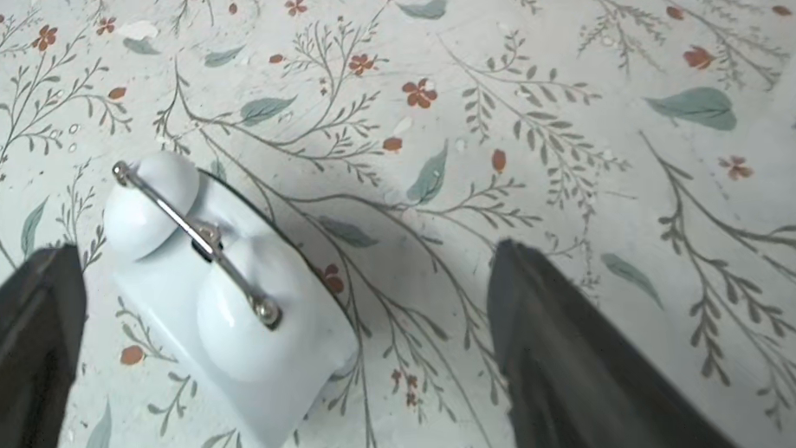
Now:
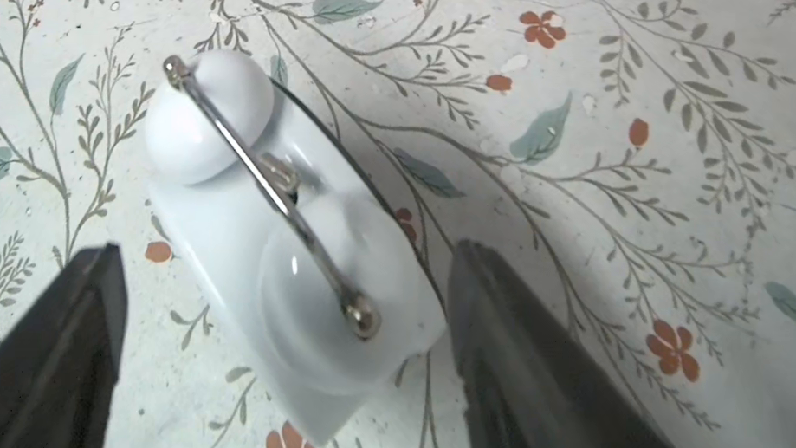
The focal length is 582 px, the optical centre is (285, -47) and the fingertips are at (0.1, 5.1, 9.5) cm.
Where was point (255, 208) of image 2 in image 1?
[192, 264]
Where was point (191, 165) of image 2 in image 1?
[139, 242]
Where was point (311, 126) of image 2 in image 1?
[240, 203]
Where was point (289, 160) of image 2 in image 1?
[213, 220]
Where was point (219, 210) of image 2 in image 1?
[165, 273]
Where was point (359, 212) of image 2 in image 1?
[262, 243]
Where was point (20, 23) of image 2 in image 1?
out of view
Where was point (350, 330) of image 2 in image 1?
[265, 330]
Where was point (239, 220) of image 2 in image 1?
[181, 277]
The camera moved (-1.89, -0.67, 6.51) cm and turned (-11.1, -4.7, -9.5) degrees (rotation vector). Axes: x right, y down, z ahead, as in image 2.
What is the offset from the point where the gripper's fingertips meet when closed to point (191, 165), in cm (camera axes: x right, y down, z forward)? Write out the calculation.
Same point in image 1: (139, 242)
Lens distortion: small, but non-square pixels can throw off triangulation
Depth ≈ 14.3 cm
Right of the camera ≈ -2.3 cm
Down from the camera ≈ 4.9 cm
From the fingertips = (right, down, depth) − fingertips = (-2.3, 4.9, 14.3) − (0.1, 5.1, 9.5) = (-2.4, -0.2, 4.8) cm
Would closing now pinch that exact spot? no
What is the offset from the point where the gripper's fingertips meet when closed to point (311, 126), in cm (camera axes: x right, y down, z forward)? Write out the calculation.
Same point in image 1: (240, 203)
Lens distortion: small, but non-square pixels can throw off triangulation
Depth ≈ 14.9 cm
Right of the camera ≈ 0.7 cm
Down from the camera ≈ 4.1 cm
From the fingertips = (right, down, depth) − fingertips = (0.7, 4.1, 14.9) − (0.1, 5.1, 9.5) = (0.6, -1.0, 5.4) cm
Would closing now pinch that exact spot? no
